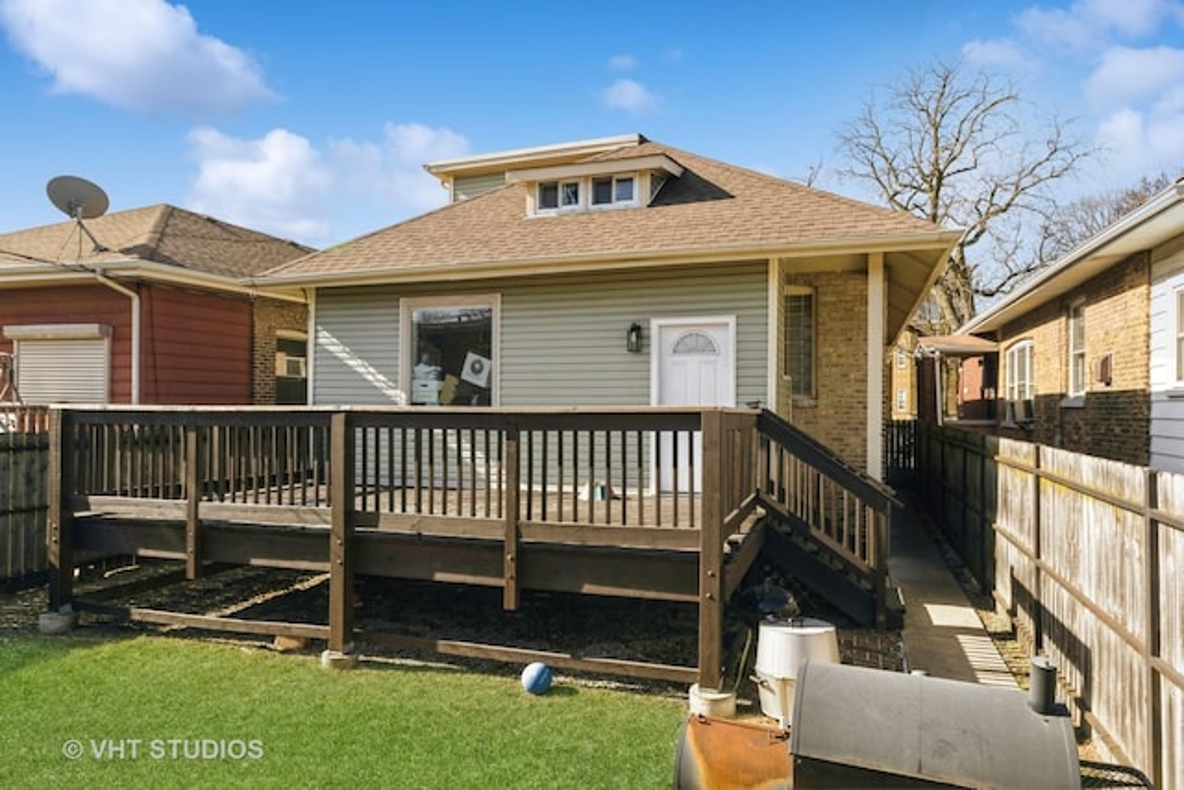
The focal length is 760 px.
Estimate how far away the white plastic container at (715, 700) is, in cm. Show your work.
Opposite edges: (688, 698), (736, 704)
Real size ≈ 29.6 cm
Size in pixels = sqrt((736 - 688)^2 + (704 - 698)^2) = 48 px
Depth = focal length * real size / size in pixels = 760 * 29.6 / 48 = 468.7 cm
